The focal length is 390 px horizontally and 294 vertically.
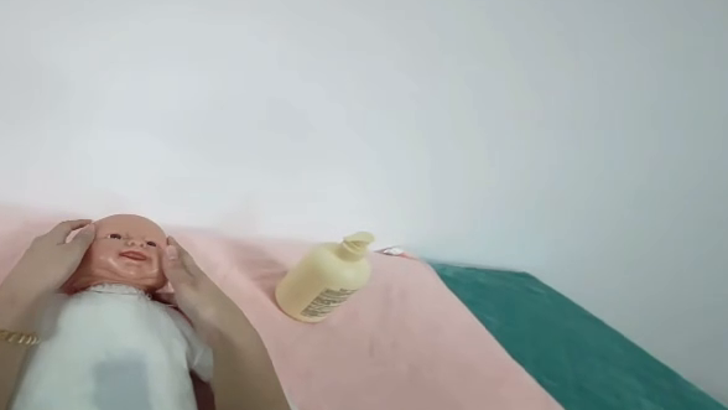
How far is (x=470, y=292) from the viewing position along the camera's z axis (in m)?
0.847

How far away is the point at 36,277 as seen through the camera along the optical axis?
9.93 inches

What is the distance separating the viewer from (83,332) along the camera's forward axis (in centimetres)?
27.9

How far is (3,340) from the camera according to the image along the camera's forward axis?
217 millimetres

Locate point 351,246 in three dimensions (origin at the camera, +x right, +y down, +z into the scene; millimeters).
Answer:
(-17, 60, 481)

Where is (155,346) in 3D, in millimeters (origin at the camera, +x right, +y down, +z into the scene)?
(-169, 161, 317)

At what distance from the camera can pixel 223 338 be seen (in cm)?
33.0

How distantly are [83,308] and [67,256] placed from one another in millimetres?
61

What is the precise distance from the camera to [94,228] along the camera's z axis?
349 mm

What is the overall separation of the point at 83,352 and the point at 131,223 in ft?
0.579

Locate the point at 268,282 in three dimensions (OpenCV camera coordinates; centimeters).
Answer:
(-12.6, 14.2, 55.6)

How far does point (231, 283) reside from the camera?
52.6 centimetres

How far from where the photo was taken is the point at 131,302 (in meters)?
0.333

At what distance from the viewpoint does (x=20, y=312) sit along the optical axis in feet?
0.772
